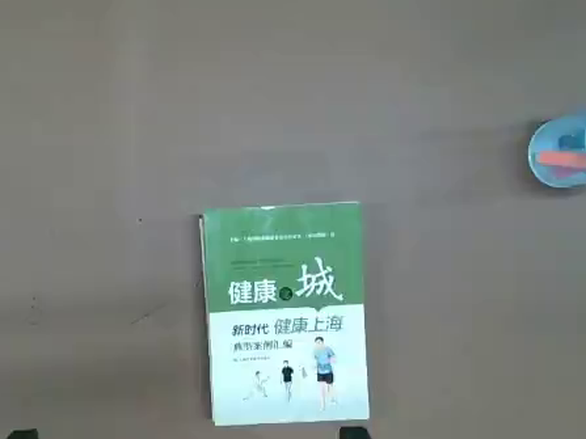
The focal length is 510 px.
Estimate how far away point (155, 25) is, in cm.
59.0
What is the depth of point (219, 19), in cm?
59.2
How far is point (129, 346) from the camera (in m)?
0.598
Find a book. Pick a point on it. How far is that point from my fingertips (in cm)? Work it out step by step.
Where the fingertips would meet: pixel (194, 430), depth ≈ 15.6 cm
Book: pixel (282, 266), depth ≈ 55.9 cm
Forward = object depth - fingertip depth = 55.9 - 15.6 = 40.3 cm
Right of the fingertips ≈ 7.5 cm
Down from the fingertips ≈ -3.9 cm
Straight-line distance = √(forward² + right² + down²) = √(40.3² + 7.5² + (-3.9)²) = 41.2 cm
